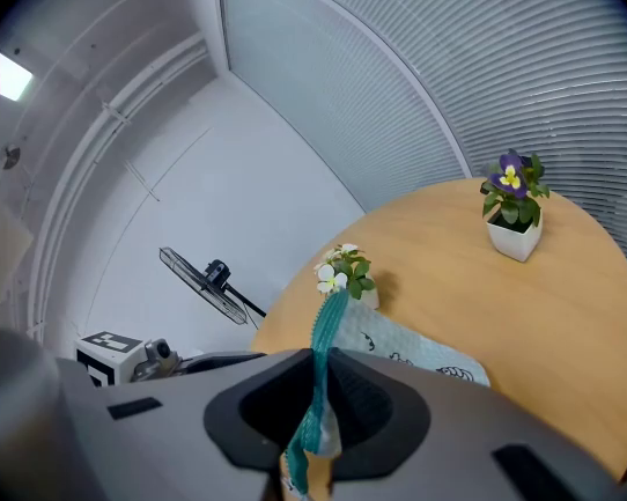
Query: Give me the depth of point <321, 245>.
Result: ~1.63 m
Query: At which pixel can you see the teal strip, and how far away, in m?
Result: <319, 363>, 0.10 m
